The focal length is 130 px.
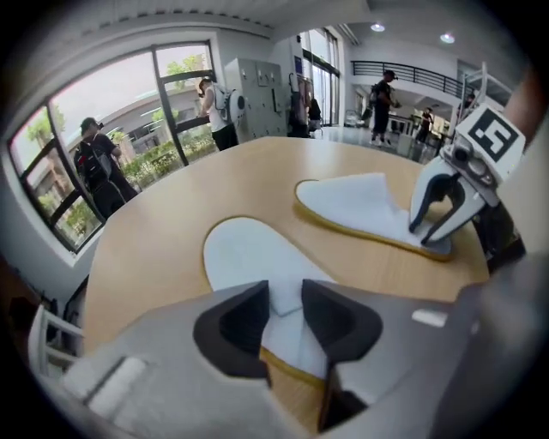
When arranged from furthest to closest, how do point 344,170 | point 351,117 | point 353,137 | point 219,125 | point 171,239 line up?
1. point 351,117
2. point 353,137
3. point 219,125
4. point 344,170
5. point 171,239

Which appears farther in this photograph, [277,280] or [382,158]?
[382,158]

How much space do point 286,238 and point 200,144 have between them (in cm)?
255.9

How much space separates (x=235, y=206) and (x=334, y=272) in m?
0.189

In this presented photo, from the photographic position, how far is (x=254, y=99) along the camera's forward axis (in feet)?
4.869

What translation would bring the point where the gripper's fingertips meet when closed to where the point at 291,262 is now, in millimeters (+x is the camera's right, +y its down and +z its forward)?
(3, -6, 16)

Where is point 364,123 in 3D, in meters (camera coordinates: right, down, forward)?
(3.722, -4.112, 4.356)

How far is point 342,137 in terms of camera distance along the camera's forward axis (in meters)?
2.727

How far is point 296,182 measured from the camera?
266mm

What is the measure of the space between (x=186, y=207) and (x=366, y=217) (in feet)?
1.104

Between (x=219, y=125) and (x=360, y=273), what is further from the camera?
(x=219, y=125)

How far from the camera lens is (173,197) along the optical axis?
29.4 cm

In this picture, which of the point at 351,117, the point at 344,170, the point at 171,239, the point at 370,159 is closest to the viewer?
the point at 171,239

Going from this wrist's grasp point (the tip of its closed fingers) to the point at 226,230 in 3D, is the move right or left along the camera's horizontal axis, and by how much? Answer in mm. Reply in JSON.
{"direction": "left", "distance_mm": 74}

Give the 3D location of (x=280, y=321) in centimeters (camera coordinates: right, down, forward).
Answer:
(0.0, 9.8, 10.0)

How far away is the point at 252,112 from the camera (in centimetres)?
158.2

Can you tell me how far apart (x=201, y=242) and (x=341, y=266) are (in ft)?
0.617

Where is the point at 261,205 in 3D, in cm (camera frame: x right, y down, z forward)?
(-3.3, -1.9, 21.9)

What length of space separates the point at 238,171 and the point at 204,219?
0.204 m

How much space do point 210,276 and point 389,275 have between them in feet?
0.632

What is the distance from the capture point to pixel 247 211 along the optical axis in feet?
0.691

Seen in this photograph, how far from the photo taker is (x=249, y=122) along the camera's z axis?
1622 millimetres

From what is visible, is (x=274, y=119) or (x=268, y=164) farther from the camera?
(x=274, y=119)

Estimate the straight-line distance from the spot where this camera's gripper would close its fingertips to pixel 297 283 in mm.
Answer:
15

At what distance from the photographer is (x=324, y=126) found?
13.978 feet

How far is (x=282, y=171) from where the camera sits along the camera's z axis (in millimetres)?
313

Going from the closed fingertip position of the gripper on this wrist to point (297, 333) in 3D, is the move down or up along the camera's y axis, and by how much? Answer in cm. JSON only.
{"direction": "down", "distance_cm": 5.3}
